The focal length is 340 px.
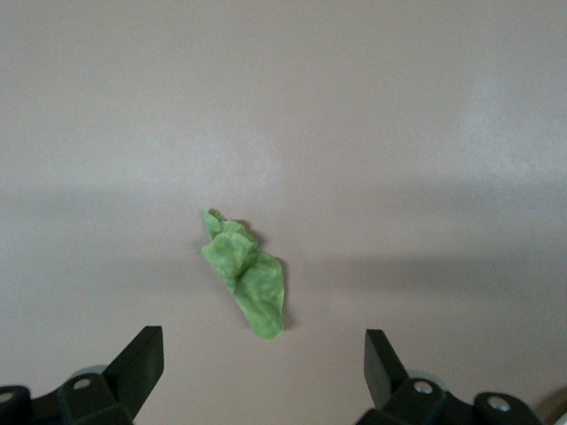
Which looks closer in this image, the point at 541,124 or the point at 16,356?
the point at 541,124

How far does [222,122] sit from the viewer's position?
0.362m

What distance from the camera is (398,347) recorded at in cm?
36.5

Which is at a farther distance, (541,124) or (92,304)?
(92,304)

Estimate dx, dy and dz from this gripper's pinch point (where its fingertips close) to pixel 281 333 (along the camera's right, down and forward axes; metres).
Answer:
(0.005, 0.067, 0.215)

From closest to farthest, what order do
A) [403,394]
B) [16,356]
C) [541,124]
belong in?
[403,394]
[541,124]
[16,356]

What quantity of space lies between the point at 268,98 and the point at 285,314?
231 millimetres

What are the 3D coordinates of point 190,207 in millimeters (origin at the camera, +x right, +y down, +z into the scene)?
(-104, -10, 376)

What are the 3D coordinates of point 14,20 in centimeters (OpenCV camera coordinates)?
(-29.9, -21.5, 37.7)

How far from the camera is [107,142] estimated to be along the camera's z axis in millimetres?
379

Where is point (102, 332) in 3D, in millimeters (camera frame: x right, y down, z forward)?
(-218, 137, 403)

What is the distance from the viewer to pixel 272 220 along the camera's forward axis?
36.8 cm

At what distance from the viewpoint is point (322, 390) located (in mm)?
379

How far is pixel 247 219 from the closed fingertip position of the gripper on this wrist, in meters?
0.217

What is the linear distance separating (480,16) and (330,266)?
0.929 ft

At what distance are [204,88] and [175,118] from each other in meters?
0.044

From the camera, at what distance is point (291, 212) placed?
0.364 metres

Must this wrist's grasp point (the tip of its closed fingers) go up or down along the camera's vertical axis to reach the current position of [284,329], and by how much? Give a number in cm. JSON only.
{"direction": "down", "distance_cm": 6.3}

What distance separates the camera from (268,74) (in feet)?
1.156

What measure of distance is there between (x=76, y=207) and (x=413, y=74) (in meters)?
0.392

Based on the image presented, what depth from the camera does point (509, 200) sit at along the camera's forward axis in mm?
338

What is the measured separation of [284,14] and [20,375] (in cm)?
52.2

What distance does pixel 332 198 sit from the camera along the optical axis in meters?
0.358

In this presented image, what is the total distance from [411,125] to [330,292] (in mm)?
191

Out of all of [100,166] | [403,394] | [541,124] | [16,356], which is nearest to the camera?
[403,394]

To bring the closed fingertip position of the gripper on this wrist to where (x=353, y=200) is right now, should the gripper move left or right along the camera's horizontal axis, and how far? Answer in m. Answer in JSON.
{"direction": "right", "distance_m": 0.079}

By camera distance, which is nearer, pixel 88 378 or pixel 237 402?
pixel 88 378
